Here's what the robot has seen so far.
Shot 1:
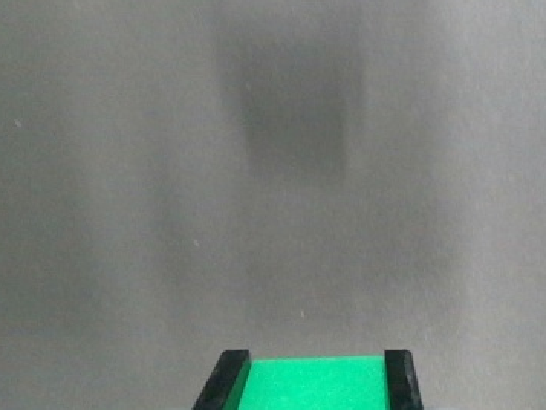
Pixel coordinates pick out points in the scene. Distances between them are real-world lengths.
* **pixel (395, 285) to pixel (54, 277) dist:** 5.7in
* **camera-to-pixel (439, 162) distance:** 8.5in
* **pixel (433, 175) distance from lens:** 8.6in
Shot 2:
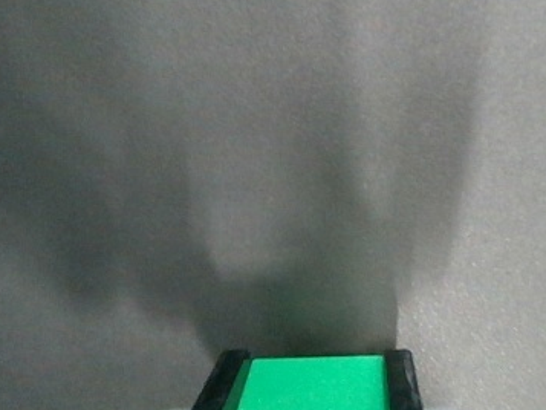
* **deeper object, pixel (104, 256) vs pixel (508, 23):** pixel (104, 256)
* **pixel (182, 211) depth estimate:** 6.3in
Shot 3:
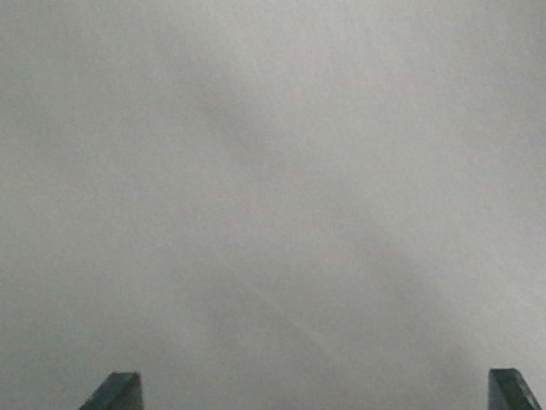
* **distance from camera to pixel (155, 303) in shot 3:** 13.0in
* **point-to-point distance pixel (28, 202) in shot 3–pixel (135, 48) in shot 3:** 3.9in
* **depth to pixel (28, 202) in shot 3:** 13.0in
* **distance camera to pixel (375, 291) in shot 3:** 12.4in
